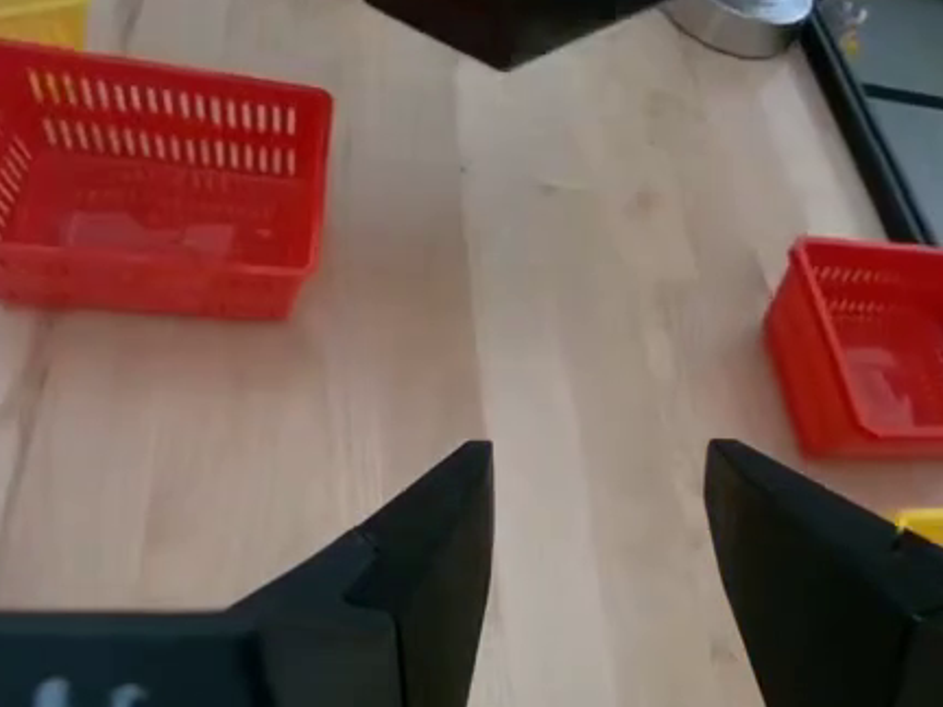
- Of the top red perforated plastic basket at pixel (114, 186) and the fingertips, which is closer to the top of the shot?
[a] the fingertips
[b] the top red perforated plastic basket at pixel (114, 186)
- [b] the top red perforated plastic basket at pixel (114, 186)
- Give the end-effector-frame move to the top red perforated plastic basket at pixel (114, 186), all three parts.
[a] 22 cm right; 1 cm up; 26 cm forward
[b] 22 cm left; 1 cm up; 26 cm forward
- [b] 22 cm left; 1 cm up; 26 cm forward
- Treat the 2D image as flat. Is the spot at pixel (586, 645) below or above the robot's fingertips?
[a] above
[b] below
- [b] below
